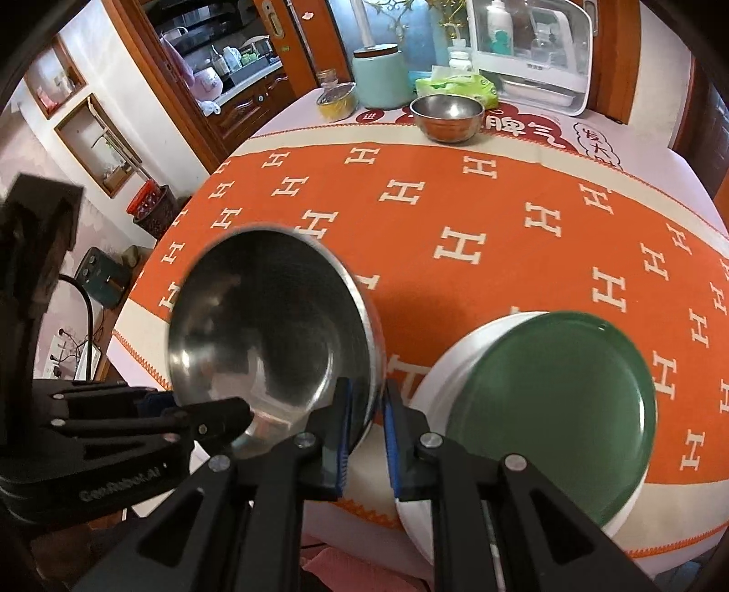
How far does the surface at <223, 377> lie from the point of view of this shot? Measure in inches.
approx. 6.0 inches
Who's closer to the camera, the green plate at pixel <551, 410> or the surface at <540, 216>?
the green plate at pixel <551, 410>
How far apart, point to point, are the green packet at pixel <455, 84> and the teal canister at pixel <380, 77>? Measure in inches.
approx. 5.5 inches
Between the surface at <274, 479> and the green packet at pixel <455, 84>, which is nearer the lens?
the surface at <274, 479>
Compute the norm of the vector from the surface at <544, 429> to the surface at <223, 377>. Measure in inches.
approx. 8.3 inches
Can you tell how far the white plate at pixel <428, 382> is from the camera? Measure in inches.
approx. 7.8 inches
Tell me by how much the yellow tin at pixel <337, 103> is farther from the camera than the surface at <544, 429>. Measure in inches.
approx. 11.1 inches
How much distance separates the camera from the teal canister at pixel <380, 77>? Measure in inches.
approx. 15.0 inches
